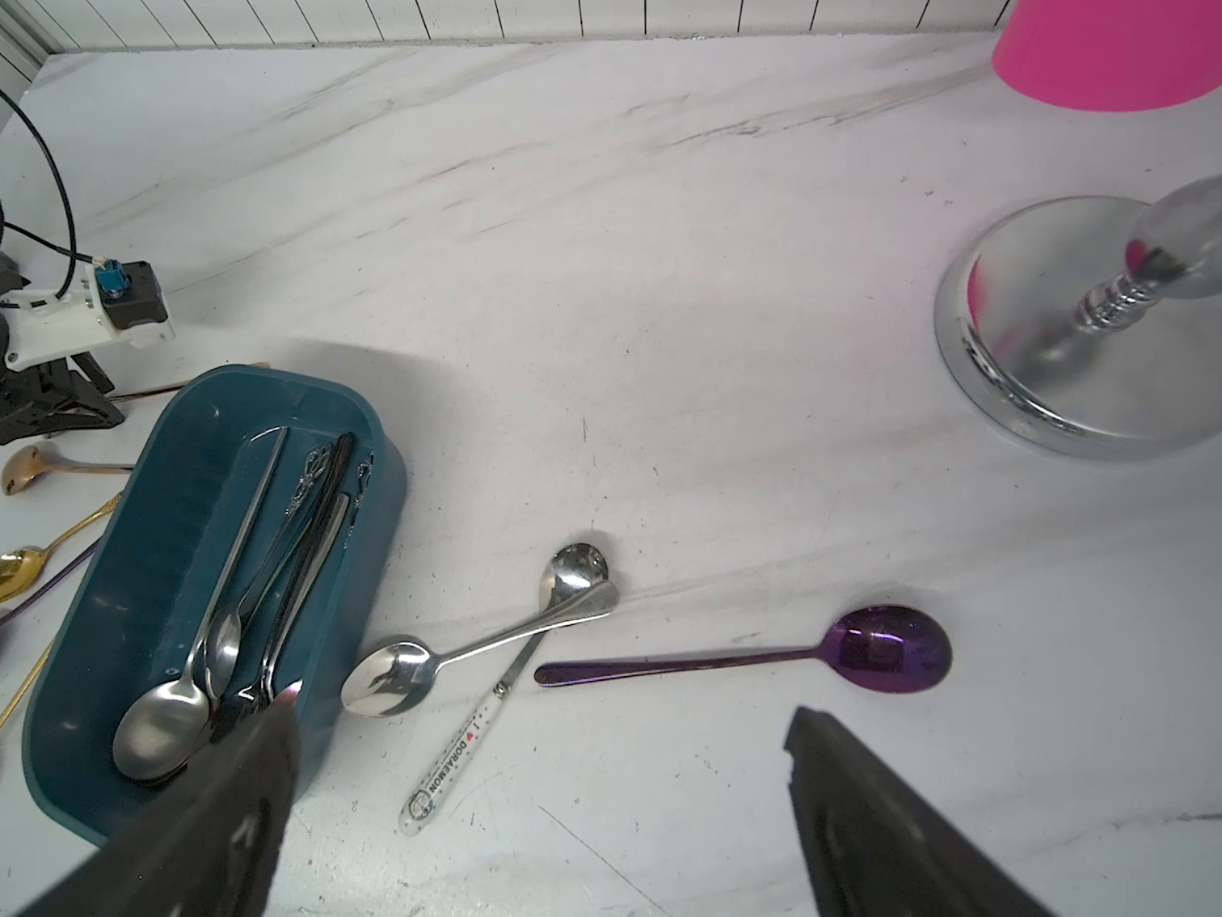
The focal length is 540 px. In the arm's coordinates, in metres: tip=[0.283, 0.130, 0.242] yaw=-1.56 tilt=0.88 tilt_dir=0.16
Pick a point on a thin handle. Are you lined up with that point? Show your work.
Thin handle: at (451, 763)
Where the gripper would land if lowered vertically: (615, 699)
Gap right in the picture ≈ -0.092 m
Gap up in the picture ≈ -0.032 m
Picture right, in the arm's axes = (cos(yaw), sin(yaw)) = (cos(-1.56), sin(-1.56)) = (0.011, -1.000)
Picture up, in the arm's axes = (-sin(yaw), cos(yaw)) = (1.000, 0.011)
Move = gap right · picture right + gap up · picture up = -0.092 · (0.011, -1.000) + (-0.032) · (1.000, 0.011) = (-0.033, 0.092) m
Target = tip + move = (0.283, 0.130) + (-0.033, 0.092) = (0.250, 0.222) m
Distance to move = √((-0.033)² + 0.092²) = 0.098 m
Lined up (within 0.02 m)? 0.098 ≥ 0.02, so no
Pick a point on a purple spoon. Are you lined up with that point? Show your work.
Purple spoon: at (887, 645)
Where the gripper would land if lowered vertically: (615, 699)
Gap right in the picture ≈ 0.135 m
Gap up in the picture ≈ 0.025 m
Picture right, in the arm's axes = (cos(yaw), sin(yaw)) = (cos(-1.56), sin(-1.56)) = (0.011, -1.000)
Picture up, in the arm's axes = (-sin(yaw), cos(yaw)) = (1.000, 0.011)
Move = gap right · picture right + gap up · picture up = 0.135 · (0.011, -1.000) + 0.025 · (1.000, 0.011) = (0.026, -0.135) m
Target = tip + move = (0.283, 0.130) + (0.026, -0.135) = (0.309, -0.005) m
Distance to move = √(0.026² + (-0.135)²) = 0.137 m
Lined up (within 0.02 m)? 0.137 ≥ 0.02, so no
